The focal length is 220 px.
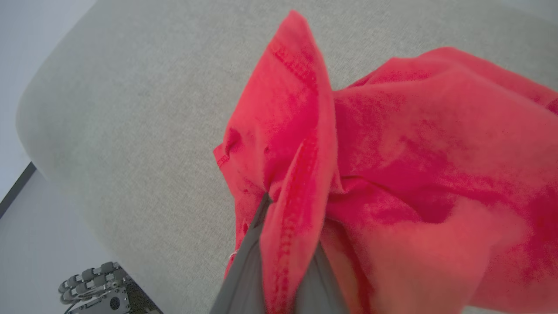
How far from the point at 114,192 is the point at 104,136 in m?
0.074

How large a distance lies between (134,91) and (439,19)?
0.357 metres

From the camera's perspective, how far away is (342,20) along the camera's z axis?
235mm

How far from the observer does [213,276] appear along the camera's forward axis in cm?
19.4

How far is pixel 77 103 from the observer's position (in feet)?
0.969

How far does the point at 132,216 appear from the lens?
9.27 inches

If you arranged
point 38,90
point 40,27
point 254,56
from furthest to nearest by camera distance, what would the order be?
1. point 40,27
2. point 38,90
3. point 254,56

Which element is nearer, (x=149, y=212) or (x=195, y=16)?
(x=149, y=212)

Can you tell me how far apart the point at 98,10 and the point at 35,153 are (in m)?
0.250

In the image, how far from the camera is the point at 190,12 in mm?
288

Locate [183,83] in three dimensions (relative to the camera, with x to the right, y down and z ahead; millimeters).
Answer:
(-111, -84, 251)

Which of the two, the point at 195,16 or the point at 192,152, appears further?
the point at 195,16

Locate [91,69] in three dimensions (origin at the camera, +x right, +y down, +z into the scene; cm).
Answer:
(-26.8, -12.3, 30.1)

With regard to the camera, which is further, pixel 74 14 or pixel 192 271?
pixel 74 14

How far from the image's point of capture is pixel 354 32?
0.227 m

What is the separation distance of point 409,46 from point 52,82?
0.495 metres

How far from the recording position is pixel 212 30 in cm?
26.7

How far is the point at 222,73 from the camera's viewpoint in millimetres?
242

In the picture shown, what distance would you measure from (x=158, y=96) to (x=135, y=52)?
9.1cm

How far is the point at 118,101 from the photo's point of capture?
271mm

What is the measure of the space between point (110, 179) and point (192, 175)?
11.6cm

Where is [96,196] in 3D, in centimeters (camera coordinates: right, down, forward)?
(-22.1, 4.9, 25.8)

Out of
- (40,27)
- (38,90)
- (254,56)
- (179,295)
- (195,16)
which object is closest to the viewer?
(179,295)
